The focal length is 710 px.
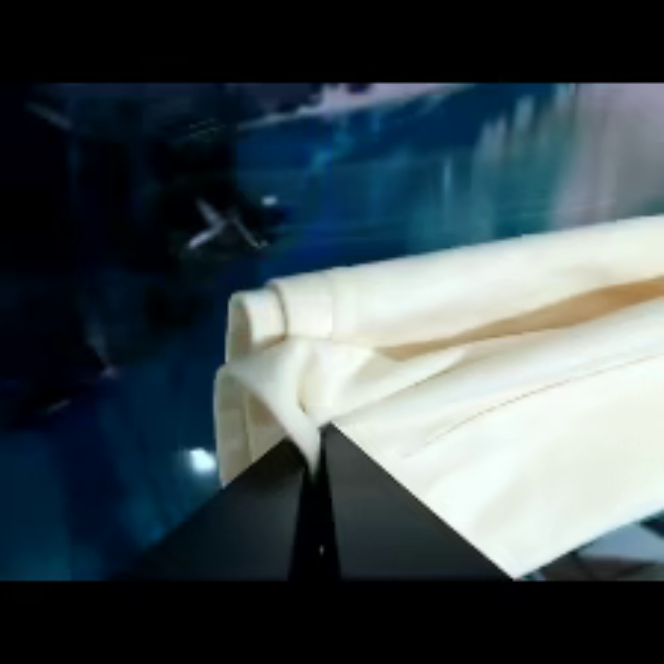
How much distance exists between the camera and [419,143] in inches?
8.11

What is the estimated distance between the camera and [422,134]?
0.205 m

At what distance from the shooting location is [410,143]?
0.205 meters
